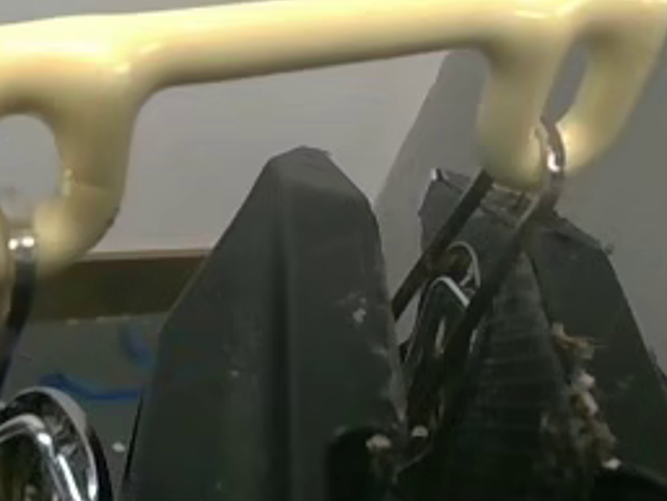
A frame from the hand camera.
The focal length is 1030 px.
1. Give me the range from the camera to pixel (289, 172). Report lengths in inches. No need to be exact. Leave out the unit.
3
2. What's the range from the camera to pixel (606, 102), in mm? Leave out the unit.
86
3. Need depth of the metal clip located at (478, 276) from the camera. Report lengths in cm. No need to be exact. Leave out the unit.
8
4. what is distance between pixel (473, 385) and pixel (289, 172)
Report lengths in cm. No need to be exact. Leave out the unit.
2
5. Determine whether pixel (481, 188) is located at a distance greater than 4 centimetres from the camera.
yes
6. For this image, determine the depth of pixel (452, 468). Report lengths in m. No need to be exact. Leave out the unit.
0.08
